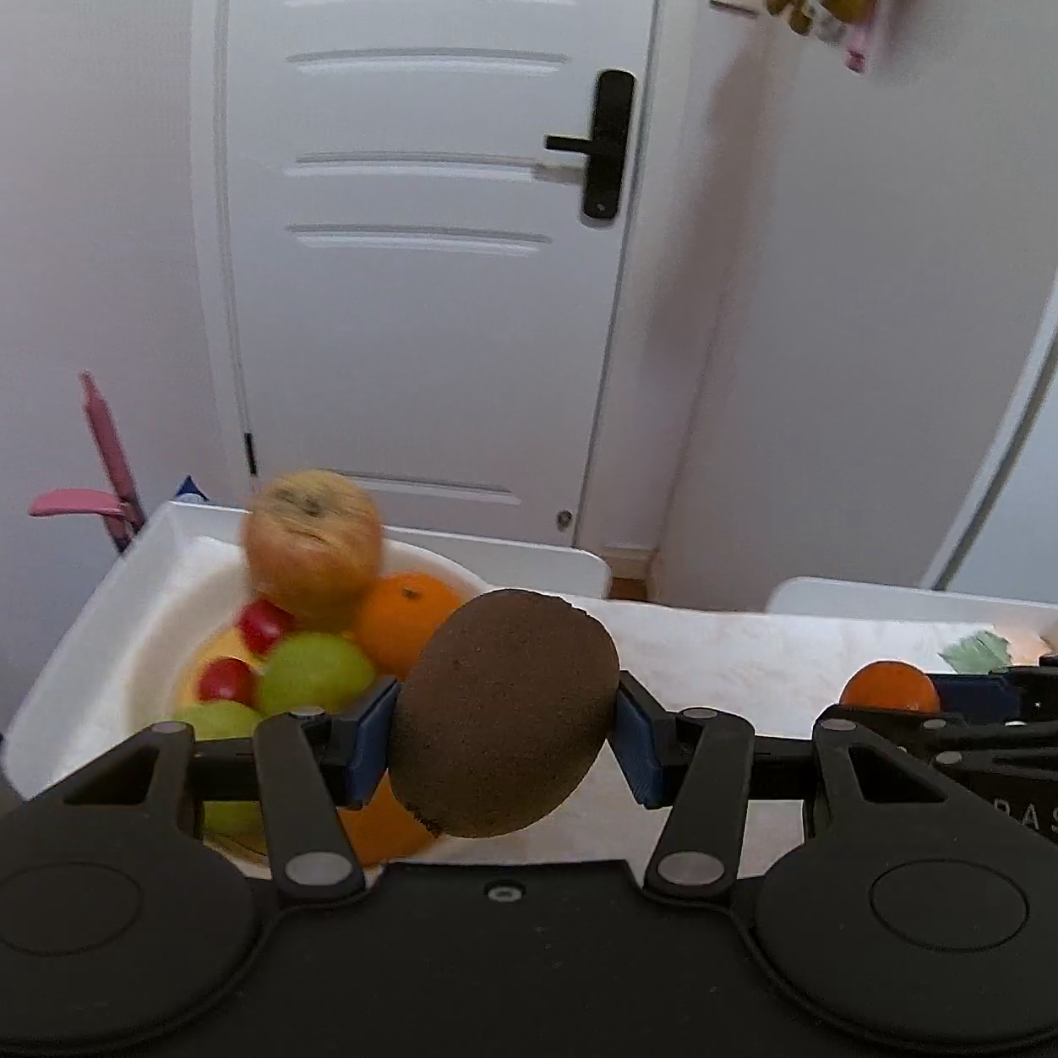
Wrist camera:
[request] Which side should I shove the apple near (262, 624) from, right or left, so it slides out of the frame across the closer side edge?
[reply] Right
[request] If the photo were mistakenly rotated 180 degrees and then flipped top-to-bottom, which side of centre would the apple be on, right or left?
[reply] Right
[request] Moving at the same steady speed straight from the camera, which could the gripper reach last, the apple or the brown kiwi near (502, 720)?
[reply] The apple
[request] If the brown kiwi were moved slightly rightward in the frame, would it get farther from the orange near (896, 685) in the image?
[reply] No
[request] After a horizontal mirror of the image, is the orange near (896, 685) found to the right or left of the brown kiwi?
[reply] Left
